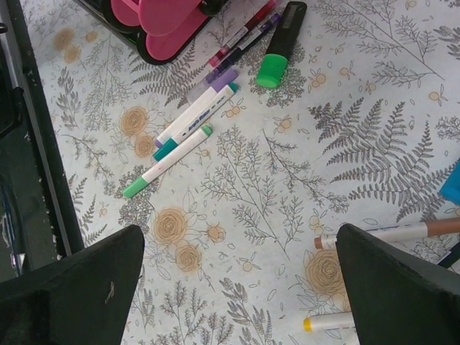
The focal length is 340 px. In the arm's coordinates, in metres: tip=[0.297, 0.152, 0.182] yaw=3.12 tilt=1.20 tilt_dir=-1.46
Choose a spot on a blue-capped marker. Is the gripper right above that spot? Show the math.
Blue-capped marker: at (227, 92)
Going straight down, the gripper lands at: (302, 265)
Gap right in the picture: about -0.071 m
Gap up in the picture: about 0.189 m
Picture right, in the arm's axes = (cos(yaw), sin(yaw)) = (cos(3.12), sin(3.12)) = (-1.000, 0.022)
Picture up, in the arm's axes = (-sin(yaw), cos(yaw)) = (-0.022, -1.000)
Move = gap right * picture right + gap up * picture up = -0.071 * (-1.000, 0.022) + 0.189 * (-0.022, -1.000) = (0.067, -0.191) m
New position = tip + move = (0.297, 0.152) + (0.067, -0.191) = (0.364, -0.039) m
Distance to move = sqrt(0.067^2 + (-0.191)^2) = 0.202 m
Lined up (within 0.02 m)? 0.202 >= 0.02, so no
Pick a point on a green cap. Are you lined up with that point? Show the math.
Green cap: at (273, 64)
Going straight down, the gripper lands at: (302, 265)
Gap right in the picture: about -0.016 m
Gap up in the picture: about 0.207 m
Picture right, in the arm's axes = (cos(yaw), sin(yaw)) = (cos(3.12), sin(3.12)) = (-1.000, 0.022)
Picture up, in the arm's axes = (-sin(yaw), cos(yaw)) = (-0.022, -1.000)
Move = gap right * picture right + gap up * picture up = -0.016 * (-1.000, 0.022) + 0.207 * (-0.022, -1.000) = (0.011, -0.207) m
New position = tip + move = (0.297, 0.152) + (0.011, -0.207) = (0.308, -0.055) m
Distance to move = sqrt(0.011^2 + (-0.207)^2) = 0.207 m
Lined up (within 0.02 m)? 0.207 >= 0.02, so no
